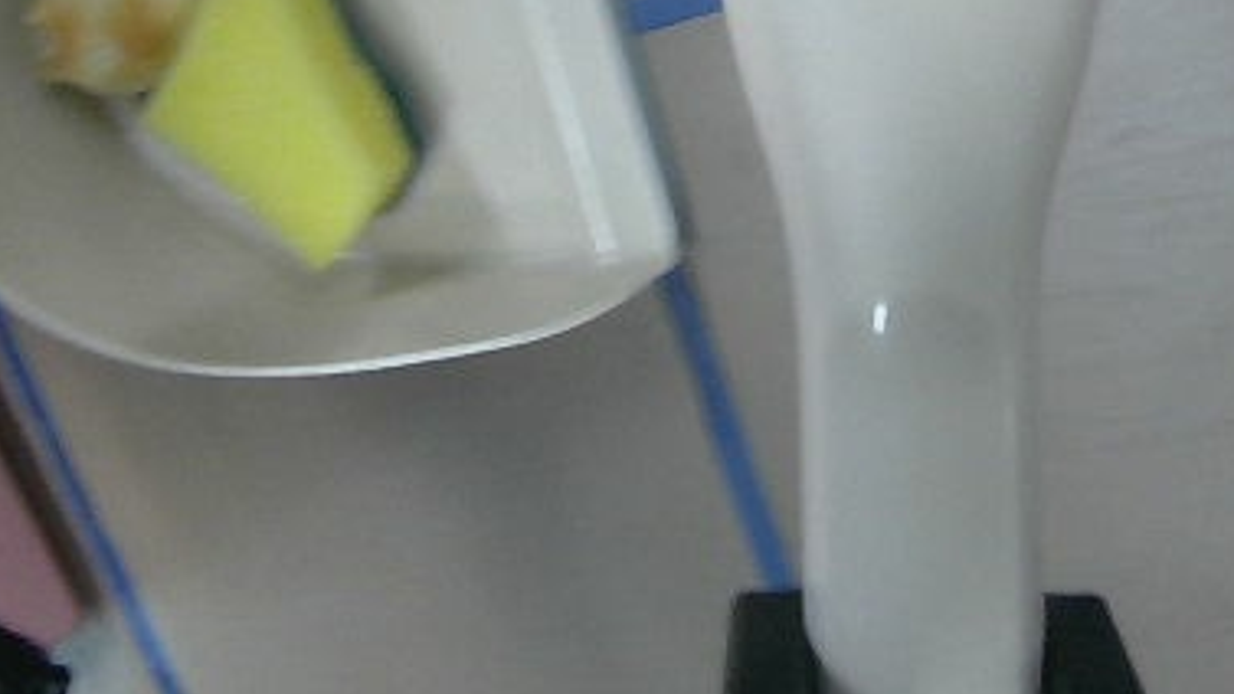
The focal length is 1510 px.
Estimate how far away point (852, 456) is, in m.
0.136
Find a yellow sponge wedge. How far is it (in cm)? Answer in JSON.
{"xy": [270, 96], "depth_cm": 37.1}
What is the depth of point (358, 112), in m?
0.371
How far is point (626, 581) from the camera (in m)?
0.417
